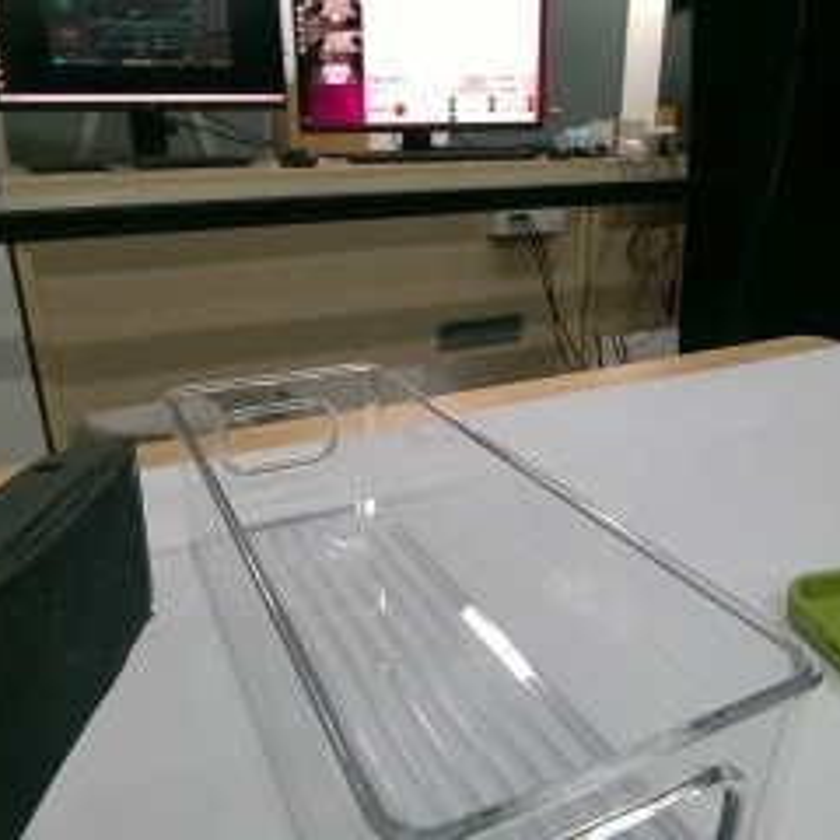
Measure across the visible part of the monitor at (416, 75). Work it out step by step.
True size ≈ 60.5 cm
Edge pixels: (299, 75), (544, 75)
Size in the image = 544 − 299 = 245 px
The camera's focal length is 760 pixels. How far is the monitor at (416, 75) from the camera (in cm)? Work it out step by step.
Distance = focal length × true size / size in the image = 760 × 60.5 / 245 = 187.7 cm
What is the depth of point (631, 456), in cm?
44.2
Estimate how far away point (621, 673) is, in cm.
21.8
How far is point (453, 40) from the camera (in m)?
1.766
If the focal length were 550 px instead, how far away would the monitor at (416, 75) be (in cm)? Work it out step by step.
Distance = focal length × true size / size in the image = 550 × 60.5 / 245 = 135.8 cm
